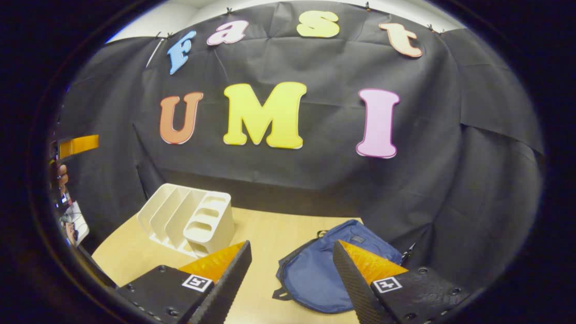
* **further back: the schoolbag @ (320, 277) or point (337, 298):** the schoolbag @ (320, 277)
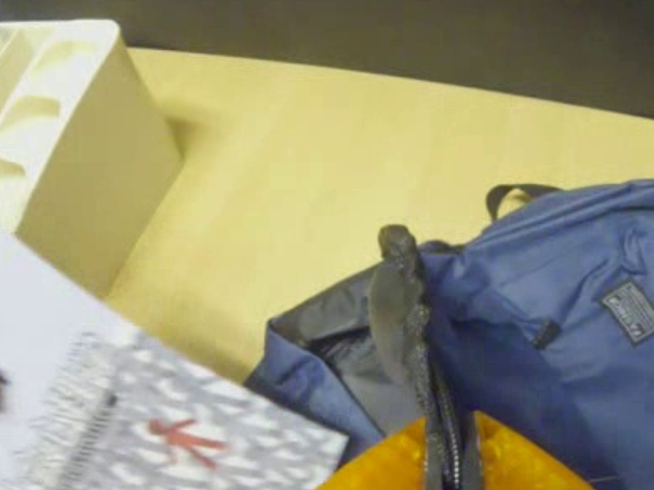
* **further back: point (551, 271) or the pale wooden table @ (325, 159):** the pale wooden table @ (325, 159)
